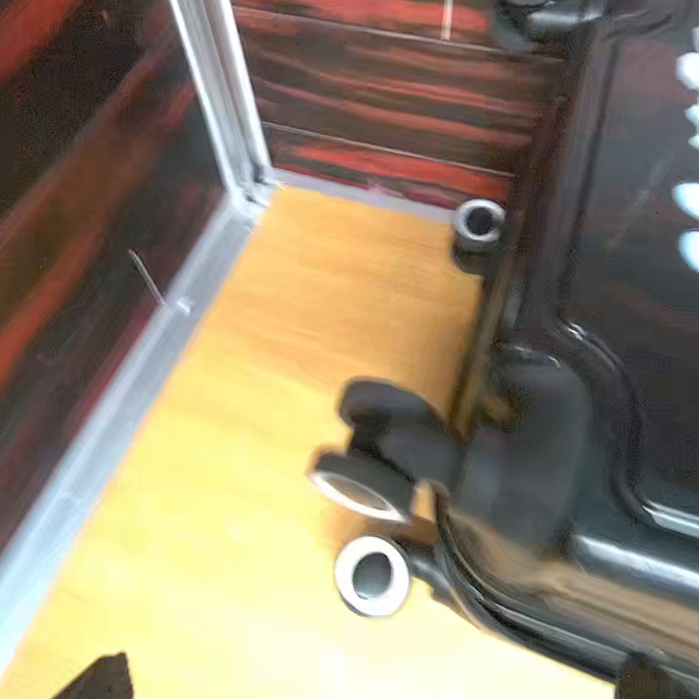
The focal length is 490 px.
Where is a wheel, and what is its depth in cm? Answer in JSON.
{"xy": [370, 565], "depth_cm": 37.1}
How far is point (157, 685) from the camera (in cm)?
35.7
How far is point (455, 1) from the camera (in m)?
0.37
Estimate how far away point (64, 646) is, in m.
0.37
